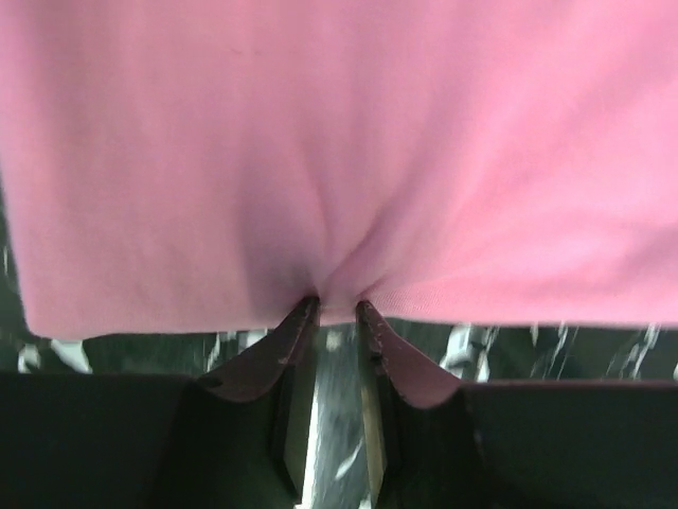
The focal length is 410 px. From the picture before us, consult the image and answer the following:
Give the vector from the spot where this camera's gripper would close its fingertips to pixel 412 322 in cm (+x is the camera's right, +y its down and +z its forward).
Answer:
(3.1, 0.7, 2.0)

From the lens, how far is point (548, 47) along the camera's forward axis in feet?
0.425

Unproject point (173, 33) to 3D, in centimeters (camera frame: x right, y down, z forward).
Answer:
(-4.7, -6.3, 11.4)

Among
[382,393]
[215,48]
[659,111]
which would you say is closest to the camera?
[382,393]

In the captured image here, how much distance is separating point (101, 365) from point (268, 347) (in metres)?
0.095

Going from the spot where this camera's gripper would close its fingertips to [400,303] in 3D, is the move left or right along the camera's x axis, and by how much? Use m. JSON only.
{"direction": "right", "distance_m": 0.025}

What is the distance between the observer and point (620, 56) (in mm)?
132

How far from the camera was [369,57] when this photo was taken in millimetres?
125

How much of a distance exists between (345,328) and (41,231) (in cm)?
10.9

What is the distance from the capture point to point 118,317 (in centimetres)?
14.5

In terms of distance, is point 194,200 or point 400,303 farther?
point 400,303

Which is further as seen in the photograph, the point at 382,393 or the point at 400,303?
the point at 400,303

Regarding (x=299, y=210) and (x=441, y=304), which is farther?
(x=441, y=304)

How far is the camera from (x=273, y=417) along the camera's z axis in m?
0.074

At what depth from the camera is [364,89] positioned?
0.129m

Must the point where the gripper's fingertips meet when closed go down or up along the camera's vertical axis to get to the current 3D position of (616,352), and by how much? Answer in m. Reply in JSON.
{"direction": "down", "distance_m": 0.026}

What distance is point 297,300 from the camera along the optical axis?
15.3cm

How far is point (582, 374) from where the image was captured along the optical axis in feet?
0.655

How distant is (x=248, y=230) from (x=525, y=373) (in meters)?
0.144

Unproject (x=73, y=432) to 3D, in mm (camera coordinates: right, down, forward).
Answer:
(-21, 14, 32)

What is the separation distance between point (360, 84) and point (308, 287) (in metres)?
0.071

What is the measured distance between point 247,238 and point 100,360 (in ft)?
0.245

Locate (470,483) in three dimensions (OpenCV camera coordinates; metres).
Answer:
(0.012, 0.021, 0.039)

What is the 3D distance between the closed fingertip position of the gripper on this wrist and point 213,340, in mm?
49

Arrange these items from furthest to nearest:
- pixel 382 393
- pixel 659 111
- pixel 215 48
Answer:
pixel 659 111, pixel 215 48, pixel 382 393

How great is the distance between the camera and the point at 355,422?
0.613 ft
